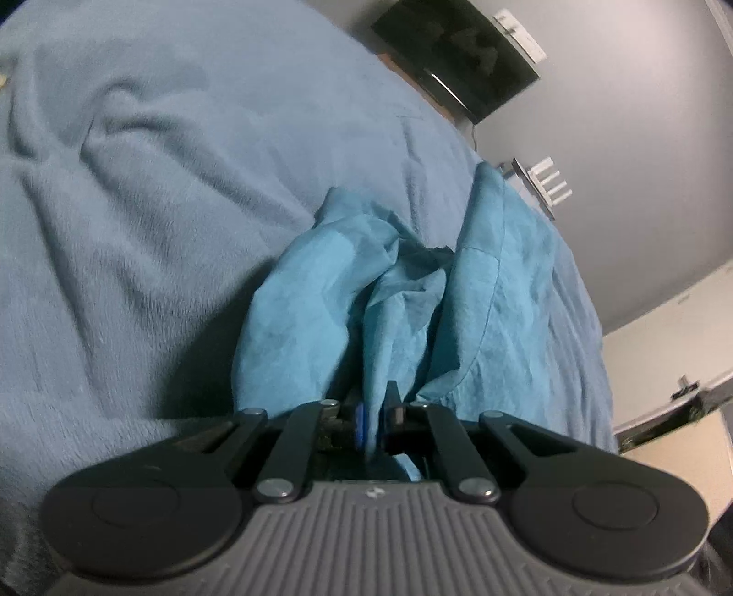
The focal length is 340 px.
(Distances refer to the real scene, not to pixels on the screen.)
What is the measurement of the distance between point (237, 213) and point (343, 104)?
0.36m

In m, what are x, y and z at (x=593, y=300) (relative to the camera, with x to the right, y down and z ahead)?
(1.645, -0.063, 2.173)

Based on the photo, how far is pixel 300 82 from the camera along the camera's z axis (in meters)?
0.43

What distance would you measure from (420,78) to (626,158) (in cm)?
126.2

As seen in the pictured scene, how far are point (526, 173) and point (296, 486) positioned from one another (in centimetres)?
197.2

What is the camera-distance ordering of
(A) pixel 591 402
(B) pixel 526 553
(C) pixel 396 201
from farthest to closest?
(A) pixel 591 402, (C) pixel 396 201, (B) pixel 526 553

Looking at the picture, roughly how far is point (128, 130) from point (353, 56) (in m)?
0.68

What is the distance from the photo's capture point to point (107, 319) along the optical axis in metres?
0.15

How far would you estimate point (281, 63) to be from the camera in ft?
1.38

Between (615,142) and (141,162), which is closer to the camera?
(141,162)

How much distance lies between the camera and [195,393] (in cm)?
17.6

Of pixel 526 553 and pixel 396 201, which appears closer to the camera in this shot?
pixel 526 553

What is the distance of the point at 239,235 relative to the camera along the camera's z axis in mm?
243

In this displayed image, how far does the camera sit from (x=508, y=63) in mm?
1197

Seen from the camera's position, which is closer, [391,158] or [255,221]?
[255,221]

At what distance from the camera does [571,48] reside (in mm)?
1117

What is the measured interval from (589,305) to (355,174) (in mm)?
890

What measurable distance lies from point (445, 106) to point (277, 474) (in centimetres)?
178.1

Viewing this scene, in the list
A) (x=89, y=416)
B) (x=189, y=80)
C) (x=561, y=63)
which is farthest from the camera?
(x=561, y=63)

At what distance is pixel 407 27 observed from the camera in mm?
1163

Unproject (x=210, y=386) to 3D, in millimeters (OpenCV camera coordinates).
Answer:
(-97, 46, 184)

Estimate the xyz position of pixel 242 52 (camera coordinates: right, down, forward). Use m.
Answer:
(-0.190, -0.372, 0.364)

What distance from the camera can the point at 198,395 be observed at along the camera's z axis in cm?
17.7
